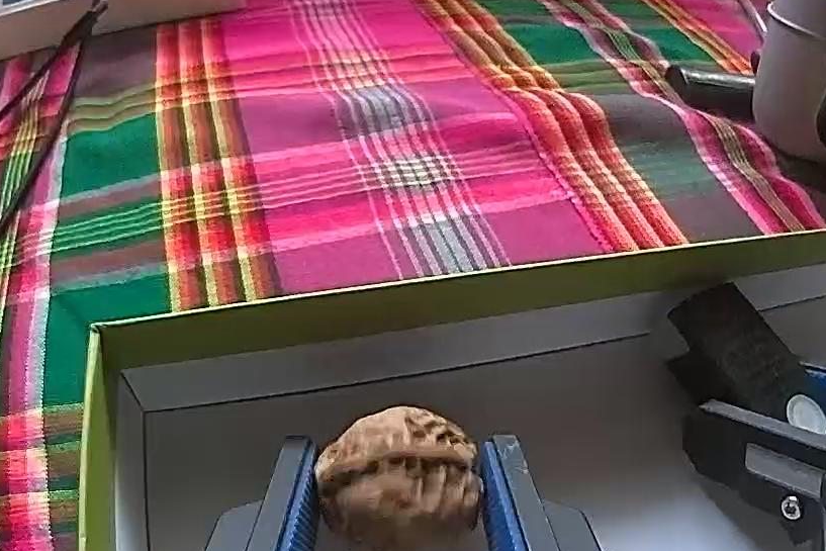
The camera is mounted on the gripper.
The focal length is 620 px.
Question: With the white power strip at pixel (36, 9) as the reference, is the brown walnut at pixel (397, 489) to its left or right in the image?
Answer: right

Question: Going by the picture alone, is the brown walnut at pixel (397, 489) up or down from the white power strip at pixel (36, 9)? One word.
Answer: down

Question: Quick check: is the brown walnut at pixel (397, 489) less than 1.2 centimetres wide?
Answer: No

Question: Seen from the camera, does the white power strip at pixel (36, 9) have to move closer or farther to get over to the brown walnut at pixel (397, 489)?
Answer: closer

